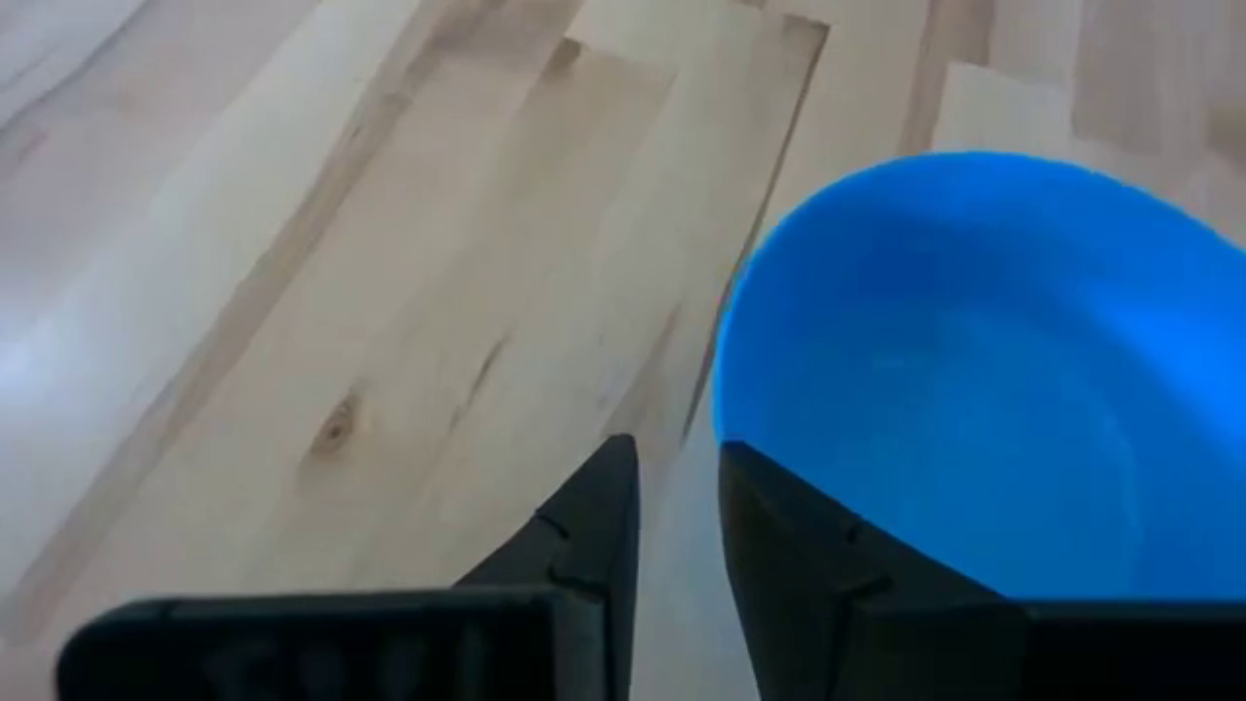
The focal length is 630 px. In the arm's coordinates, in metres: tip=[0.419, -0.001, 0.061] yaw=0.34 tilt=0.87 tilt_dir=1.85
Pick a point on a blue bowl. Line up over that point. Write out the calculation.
Blue bowl: at (984, 337)
Spot straight below the gripper: (658, 534)
Gap right in the image ≈ 0.081 m
Gap up in the image ≈ 0.044 m
Image right, in the arm's axes = (cos(yaw), sin(yaw)) = (cos(0.34), sin(0.34)) = (0.943, 0.333)
Image up, in the arm's axes = (-sin(yaw), cos(yaw)) = (-0.333, 0.943)
Move = gap right * image right + gap up * image up = 0.081 * (0.943, 0.333) + 0.044 * (-0.333, 0.943) = (0.062, 0.068) m
New position = tip + move = (0.419, -0.001) + (0.062, 0.068) = (0.481, 0.067) m
Distance to move = sqrt(0.062^2 + 0.068^2) = 0.092 m
Already lined up (within 0.02 m)? 0.092 >= 0.02, so no
